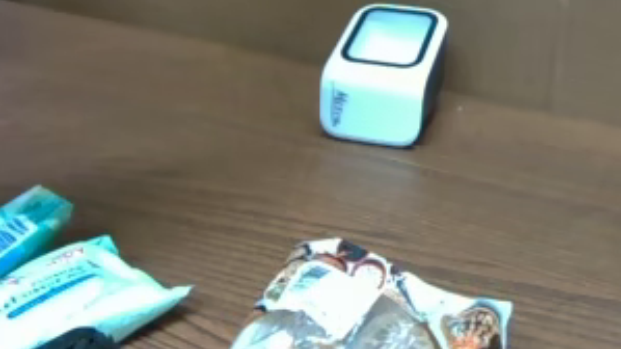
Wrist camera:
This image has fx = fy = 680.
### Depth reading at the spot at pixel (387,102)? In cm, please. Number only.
54.6

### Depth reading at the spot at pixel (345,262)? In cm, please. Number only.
37.3

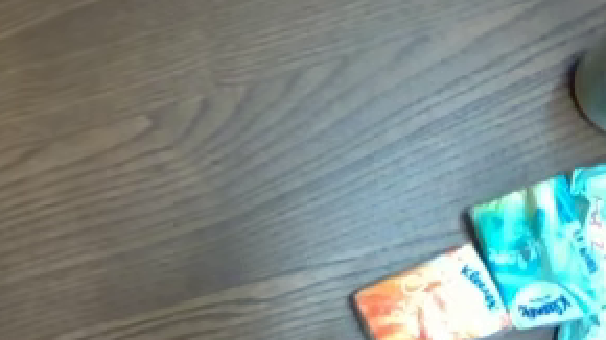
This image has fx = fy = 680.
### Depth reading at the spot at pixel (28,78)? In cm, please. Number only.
44.1

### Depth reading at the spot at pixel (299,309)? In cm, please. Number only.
41.1

